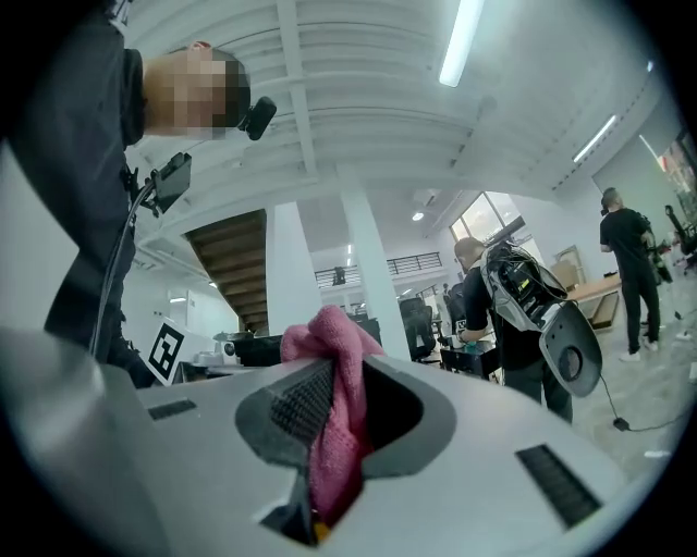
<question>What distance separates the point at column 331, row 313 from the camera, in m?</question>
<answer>0.107m.</answer>
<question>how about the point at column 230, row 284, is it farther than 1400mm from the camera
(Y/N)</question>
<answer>Y.</answer>
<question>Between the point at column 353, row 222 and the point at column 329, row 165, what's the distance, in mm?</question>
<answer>906mm.</answer>
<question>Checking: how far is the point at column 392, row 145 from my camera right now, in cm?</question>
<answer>155.1cm.</answer>
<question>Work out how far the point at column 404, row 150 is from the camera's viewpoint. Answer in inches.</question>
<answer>64.0in.</answer>
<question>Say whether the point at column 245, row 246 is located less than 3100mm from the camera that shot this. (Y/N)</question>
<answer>Y.</answer>
